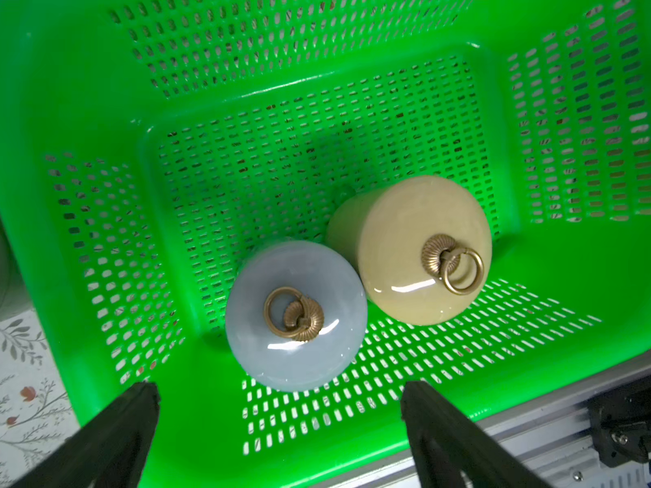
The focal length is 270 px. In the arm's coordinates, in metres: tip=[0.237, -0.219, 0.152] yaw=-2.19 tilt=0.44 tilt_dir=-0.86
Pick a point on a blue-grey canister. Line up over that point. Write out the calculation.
Blue-grey canister: pixel (275, 359)
Going straight down, the gripper lands at: (280, 343)
Gap right in the image ≈ -0.003 m
Gap up in the image ≈ -0.008 m
Image right, in the arm's axes = (cos(yaw), sin(yaw)) = (cos(-2.19), sin(-2.19)) = (-0.580, -0.814)
Image up, in the arm's axes = (-sin(yaw), cos(yaw)) = (0.814, -0.580)
Move = gap right * image right + gap up * image up = -0.003 * (-0.580, -0.814) + (-0.008) * (0.814, -0.580) = (-0.005, 0.007) m
Goal = tip + move = (0.237, -0.219) + (-0.005, 0.007) = (0.232, -0.212) m
Length of the move = sqrt((-0.005)^2 + 0.007^2) = 0.009 m
Lined up before moving (within 0.02 m)? 0.009 < 0.02, so yes
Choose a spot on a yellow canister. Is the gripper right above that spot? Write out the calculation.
Yellow canister: pixel (394, 262)
Going straight down, the gripper lands at: (280, 343)
Gap right in the image ≈ 0.062 m
Gap up in the image ≈ 0.038 m
Image right, in the arm's axes = (cos(yaw), sin(yaw)) = (cos(-2.19), sin(-2.19)) = (-0.580, -0.814)
Image up, in the arm's axes = (-sin(yaw), cos(yaw)) = (0.814, -0.580)
Move = gap right * image right + gap up * image up = 0.062 * (-0.580, -0.814) + 0.038 * (0.814, -0.580) = (-0.005, -0.073) m
Goal = tip + move = (0.237, -0.219) + (-0.005, -0.073) = (0.232, -0.292) m
Length of the move = sqrt((-0.005)^2 + (-0.073)^2) = 0.073 m
Lined up (within 0.02 m)? 0.073 >= 0.02, so no
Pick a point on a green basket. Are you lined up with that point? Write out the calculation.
Green basket: pixel (84, 127)
Going straight down, the gripper lands at: (280, 343)
Gap right in the image ≈ -0.111 m
Gap up in the image ≈ 0.110 m
Image right, in the arm's axes = (cos(yaw), sin(yaw)) = (cos(-2.19), sin(-2.19)) = (-0.580, -0.814)
Image up, in the arm's axes = (-sin(yaw), cos(yaw)) = (0.814, -0.580)
Move = gap right * image right + gap up * image up = -0.111 * (-0.580, -0.814) + 0.110 * (0.814, -0.580) = (0.154, 0.027) m
Goal = tip + move = (0.237, -0.219) + (0.154, 0.027) = (0.391, -0.192) m
Length of the move = sqrt(0.154^2 + 0.027^2) = 0.156 m
Lined up (within 0.02 m)? 0.156 >= 0.02, so no
